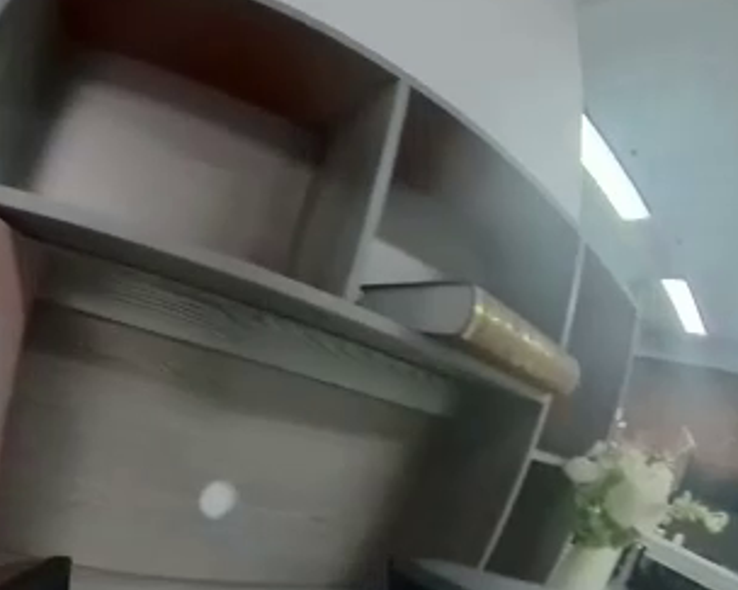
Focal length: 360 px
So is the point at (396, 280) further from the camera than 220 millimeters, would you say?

yep

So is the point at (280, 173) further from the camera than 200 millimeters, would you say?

yep

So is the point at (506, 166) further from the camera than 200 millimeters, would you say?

yep

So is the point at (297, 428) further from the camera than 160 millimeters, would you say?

yep

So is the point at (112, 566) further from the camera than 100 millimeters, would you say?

yep

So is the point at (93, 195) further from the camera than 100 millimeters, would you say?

yep

